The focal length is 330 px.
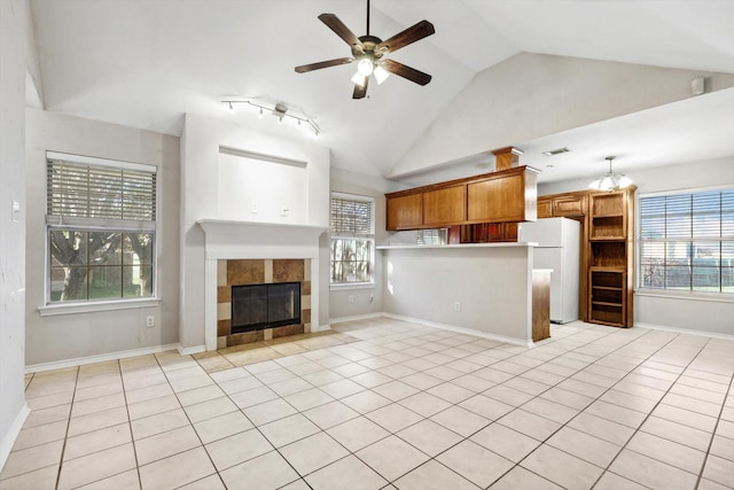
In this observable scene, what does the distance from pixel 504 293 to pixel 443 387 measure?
2.11m

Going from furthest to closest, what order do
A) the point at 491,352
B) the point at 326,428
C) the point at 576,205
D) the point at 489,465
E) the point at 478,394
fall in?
the point at 576,205
the point at 491,352
the point at 478,394
the point at 326,428
the point at 489,465

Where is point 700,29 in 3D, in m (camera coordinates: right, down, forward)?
(2.60, -1.68, 2.60)

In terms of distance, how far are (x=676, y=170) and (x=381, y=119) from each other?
495 cm

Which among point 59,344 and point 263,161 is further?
point 263,161

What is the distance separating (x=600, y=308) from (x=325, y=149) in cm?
575

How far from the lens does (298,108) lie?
442cm

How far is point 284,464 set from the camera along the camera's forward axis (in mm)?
1942

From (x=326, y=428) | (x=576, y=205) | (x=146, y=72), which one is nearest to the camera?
(x=326, y=428)

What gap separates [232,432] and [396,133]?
472cm

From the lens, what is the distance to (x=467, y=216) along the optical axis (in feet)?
17.2

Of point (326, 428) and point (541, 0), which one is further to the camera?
point (541, 0)

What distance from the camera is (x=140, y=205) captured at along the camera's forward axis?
4.04 meters

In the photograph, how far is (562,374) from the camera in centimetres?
341

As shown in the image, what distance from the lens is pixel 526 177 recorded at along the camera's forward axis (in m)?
4.53

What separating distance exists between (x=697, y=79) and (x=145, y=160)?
5.84 m

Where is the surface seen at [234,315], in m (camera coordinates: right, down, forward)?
(-1.73, 0.92, 4.36)

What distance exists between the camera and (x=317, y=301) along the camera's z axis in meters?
5.12

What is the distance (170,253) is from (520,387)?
165 inches

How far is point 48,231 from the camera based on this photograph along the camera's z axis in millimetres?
3506

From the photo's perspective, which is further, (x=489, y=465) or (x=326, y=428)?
(x=326, y=428)

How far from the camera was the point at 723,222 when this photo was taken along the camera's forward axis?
203 inches

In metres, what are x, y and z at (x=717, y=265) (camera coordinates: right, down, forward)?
(5.48, 0.32, 5.21)
